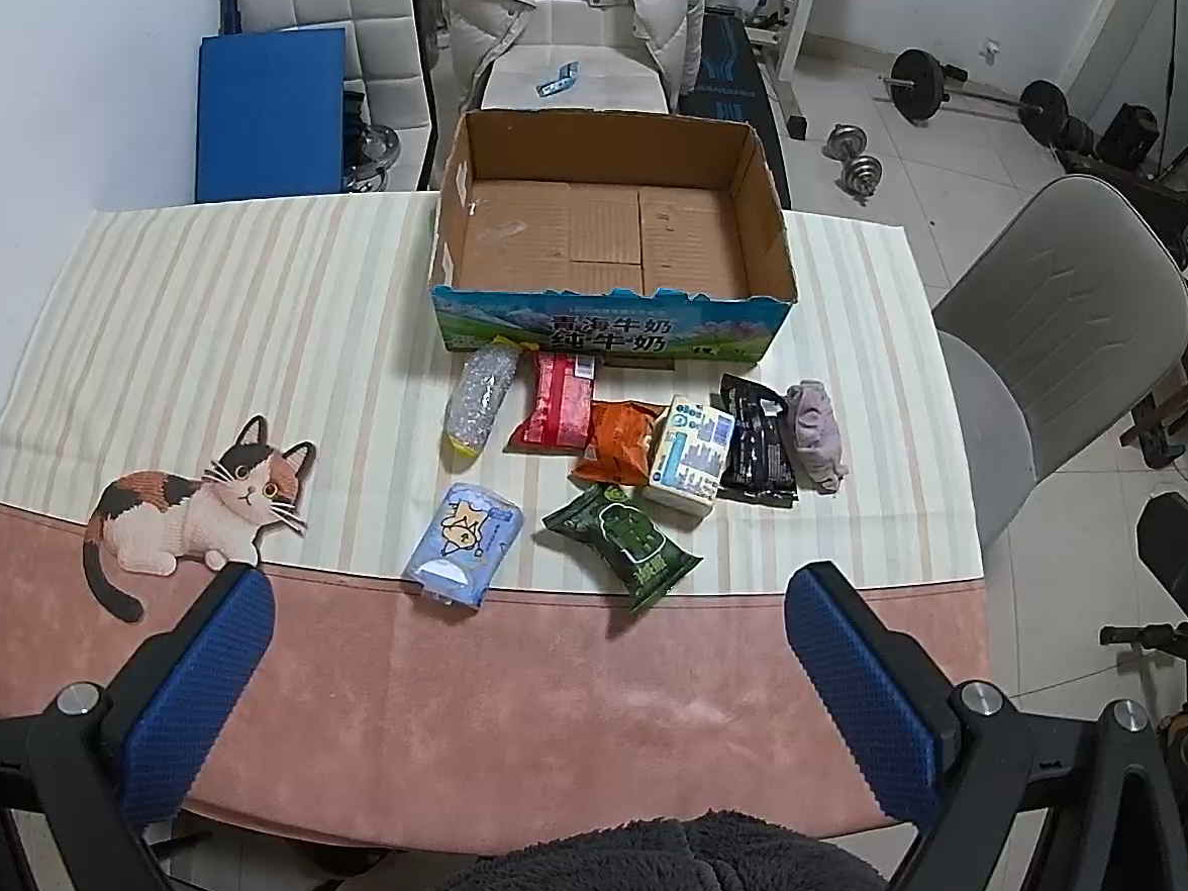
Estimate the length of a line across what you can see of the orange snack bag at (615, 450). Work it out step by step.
True span: about 6.9 cm
Opposite edges: (607, 482), (629, 401)
Span in the image = sqrt((629 - 607)^2 + (482 - 401)^2) = 84 px
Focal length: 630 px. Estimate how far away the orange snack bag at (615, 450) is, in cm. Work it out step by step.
Depth = focal length * true span / span in the image = 630 * 6.9 / 84 = 51.8 cm
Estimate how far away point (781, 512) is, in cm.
50.7
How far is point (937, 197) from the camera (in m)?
1.58
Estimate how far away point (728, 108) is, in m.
1.49
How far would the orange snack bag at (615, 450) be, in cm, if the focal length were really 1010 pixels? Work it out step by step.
Depth = focal length * true span / span in the image = 1010 * 6.9 / 84 = 83.0 cm
